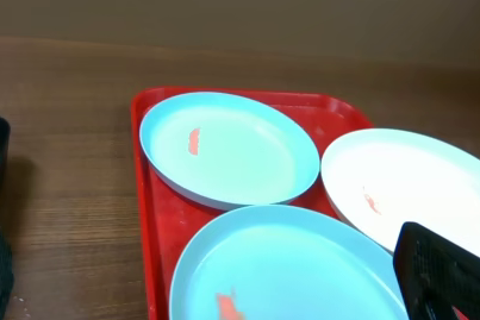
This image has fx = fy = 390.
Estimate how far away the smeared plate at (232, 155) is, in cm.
39.0
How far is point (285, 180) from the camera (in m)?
0.385
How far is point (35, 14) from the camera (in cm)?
56.5
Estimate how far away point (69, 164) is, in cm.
36.2
